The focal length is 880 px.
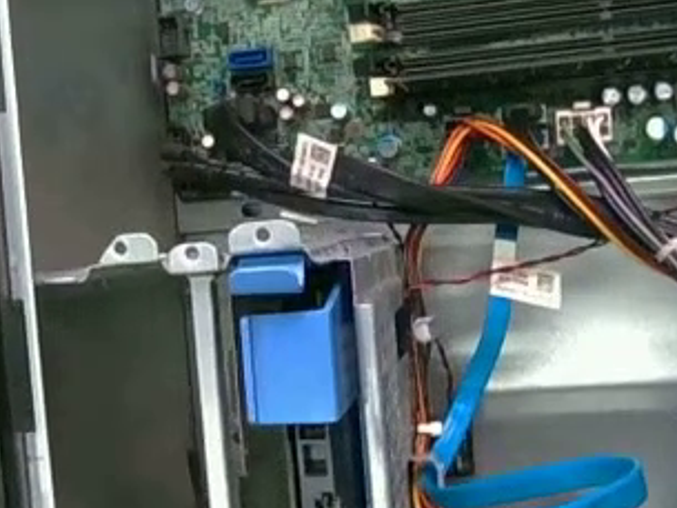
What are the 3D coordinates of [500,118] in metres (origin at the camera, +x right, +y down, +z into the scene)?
(0.059, -0.050, 0.324)

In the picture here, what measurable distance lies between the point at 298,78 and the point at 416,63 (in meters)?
0.048

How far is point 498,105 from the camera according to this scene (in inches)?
12.89

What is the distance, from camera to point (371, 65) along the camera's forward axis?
32.2cm

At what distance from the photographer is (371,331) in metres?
0.215

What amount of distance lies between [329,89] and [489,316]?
114mm

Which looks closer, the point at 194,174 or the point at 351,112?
the point at 194,174

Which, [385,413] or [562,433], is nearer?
[385,413]

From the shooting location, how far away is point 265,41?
34.7 centimetres

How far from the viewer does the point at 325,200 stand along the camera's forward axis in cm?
28.6

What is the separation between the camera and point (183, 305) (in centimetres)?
37.2

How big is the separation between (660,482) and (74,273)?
24.3cm

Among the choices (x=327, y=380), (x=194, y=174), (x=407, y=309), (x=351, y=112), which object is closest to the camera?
(x=327, y=380)

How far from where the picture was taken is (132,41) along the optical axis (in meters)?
0.324

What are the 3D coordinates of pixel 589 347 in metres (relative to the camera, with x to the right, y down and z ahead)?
(0.098, 0.037, 0.349)

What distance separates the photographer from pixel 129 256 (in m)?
0.212

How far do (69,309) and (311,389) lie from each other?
98 millimetres
